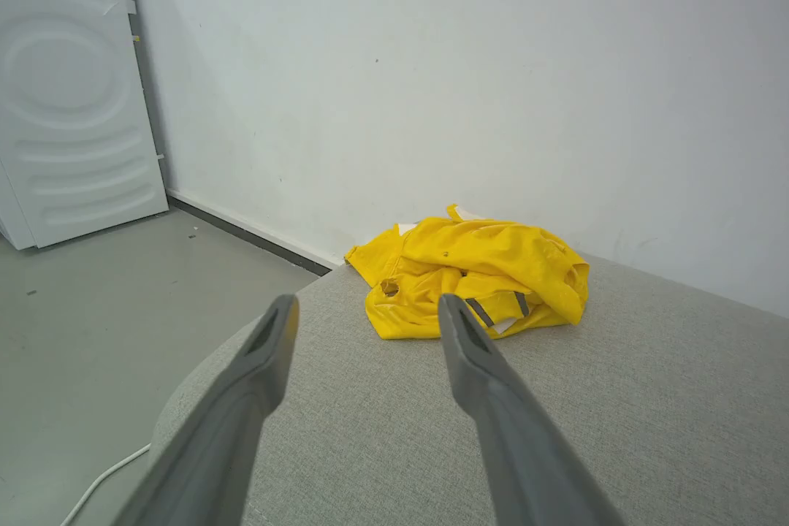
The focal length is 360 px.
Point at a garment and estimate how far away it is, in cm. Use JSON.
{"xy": [494, 261], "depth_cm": 29.8}
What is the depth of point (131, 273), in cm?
103.8
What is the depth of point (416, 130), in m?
0.712
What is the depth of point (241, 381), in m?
0.073
